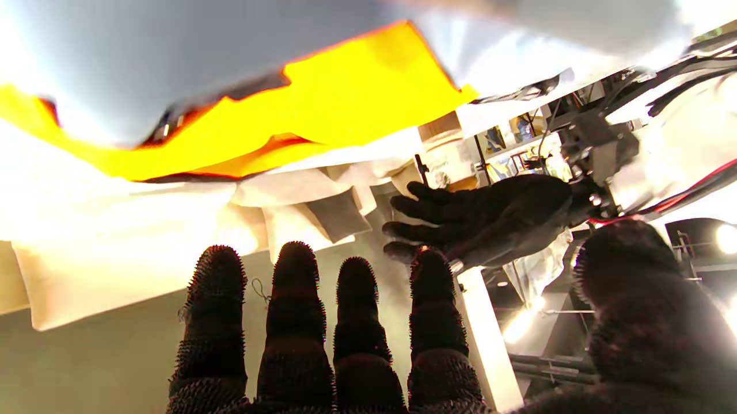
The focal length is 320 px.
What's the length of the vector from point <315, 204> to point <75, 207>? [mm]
528
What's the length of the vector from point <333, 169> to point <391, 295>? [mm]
451
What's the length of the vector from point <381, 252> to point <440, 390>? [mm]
960
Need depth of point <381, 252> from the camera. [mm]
1042
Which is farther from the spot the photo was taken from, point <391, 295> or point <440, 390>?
point <391, 295>
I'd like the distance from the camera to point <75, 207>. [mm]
519
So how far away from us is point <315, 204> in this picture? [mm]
922
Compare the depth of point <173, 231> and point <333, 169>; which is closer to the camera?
point <173, 231>
